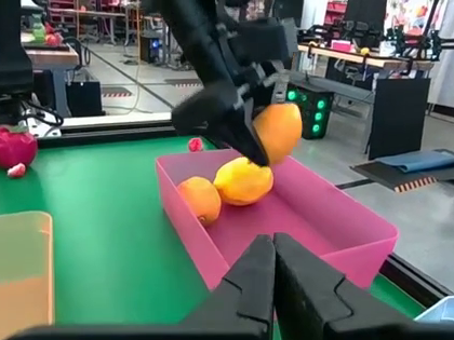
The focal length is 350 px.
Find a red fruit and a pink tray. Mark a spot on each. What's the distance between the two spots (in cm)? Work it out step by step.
Red fruit: pixel (12, 145), depth ~ 51.0 cm
Pink tray: pixel (305, 209), depth ~ 46.6 cm
Gap in the image plane ~ 42.9 cm
Depth gap = 51.0 - 46.6 = 4.4 cm
Distance = sqrt(gap in the image plane**2 + depth gap**2) = sqrt(42.9**2 + 4.4**2) = 43.1 cm
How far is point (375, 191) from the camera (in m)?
2.611
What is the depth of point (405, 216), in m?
2.307
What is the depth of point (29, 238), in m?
0.315
